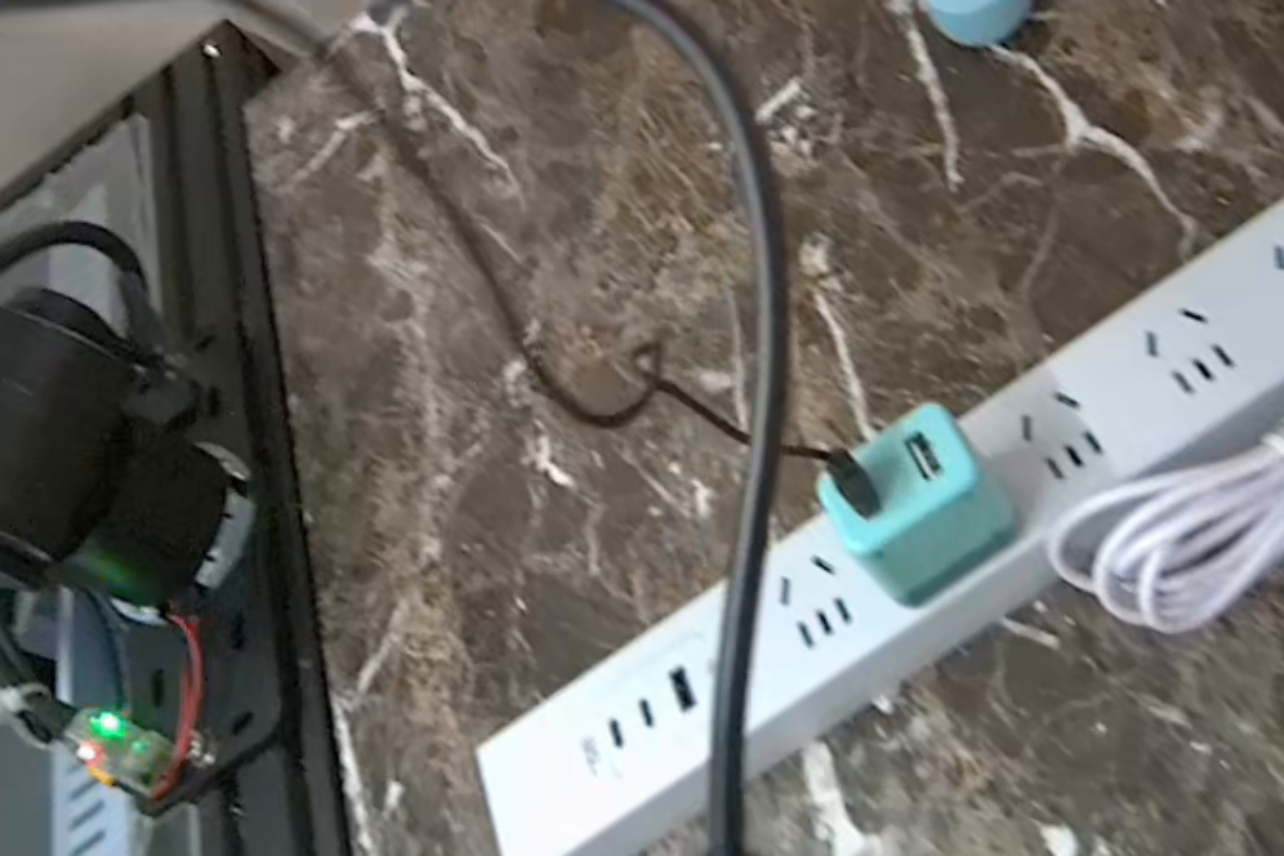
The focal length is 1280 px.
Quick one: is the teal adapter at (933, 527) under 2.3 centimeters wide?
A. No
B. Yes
A.
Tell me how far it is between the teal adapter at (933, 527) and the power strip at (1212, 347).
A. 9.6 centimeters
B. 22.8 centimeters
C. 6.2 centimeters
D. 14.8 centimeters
A.
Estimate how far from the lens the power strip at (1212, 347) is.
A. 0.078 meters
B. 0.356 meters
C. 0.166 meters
B.
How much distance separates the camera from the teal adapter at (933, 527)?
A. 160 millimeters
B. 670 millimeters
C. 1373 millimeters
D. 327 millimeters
D.
